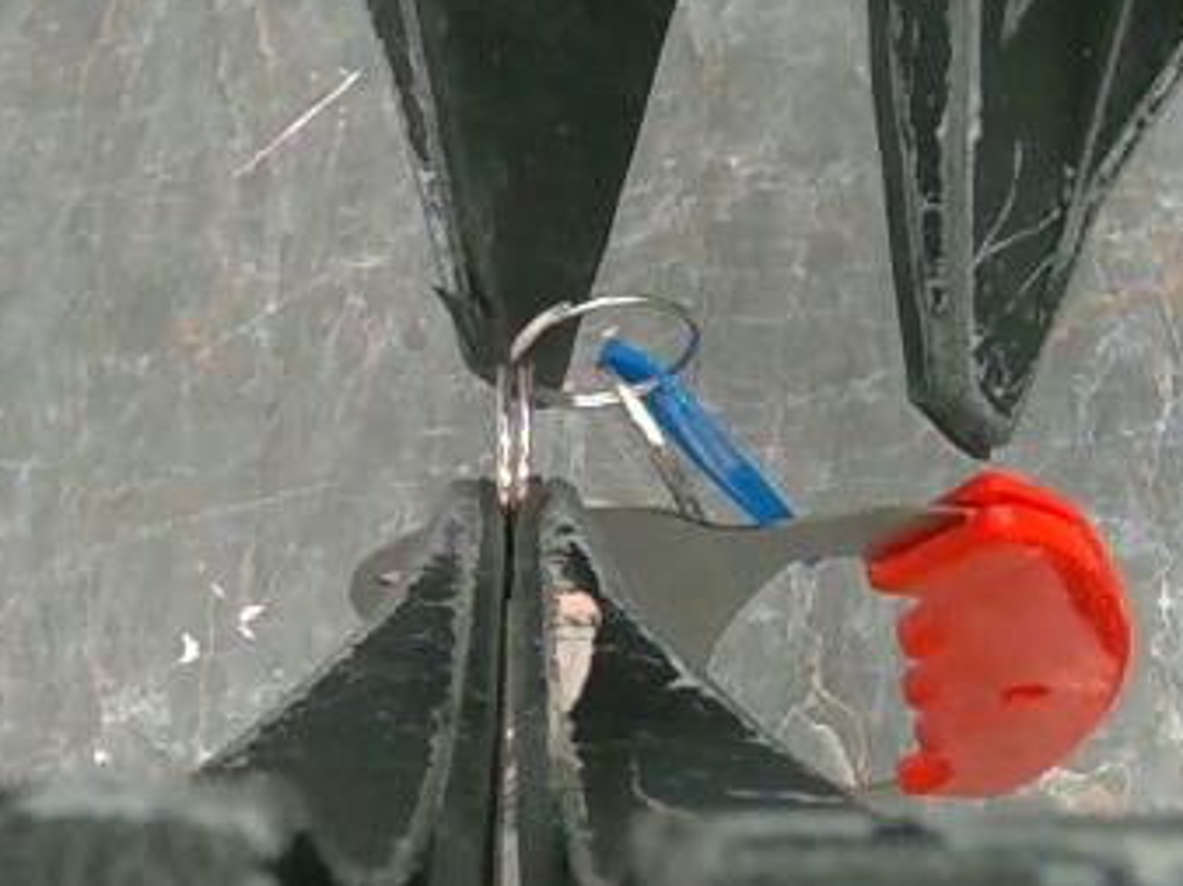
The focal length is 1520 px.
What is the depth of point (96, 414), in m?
0.598
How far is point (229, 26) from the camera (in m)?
0.690
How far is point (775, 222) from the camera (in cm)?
53.2
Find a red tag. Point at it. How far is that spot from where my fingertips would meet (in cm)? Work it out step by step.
Where the fingertips would meet: pixel (511, 513), depth ≈ 14.9 cm
Red tag: pixel (1016, 635), depth ≈ 16.7 cm
Ahead = object depth - fingertip depth = 16.7 - 14.9 = 1.8 cm
Right of the fingertips ≈ 5.6 cm
Down from the fingertips ≈ 1.6 cm
Distance = √(ahead² + right² + down²) = √(1.8² + 5.6² + 1.6²) = 6.1 cm
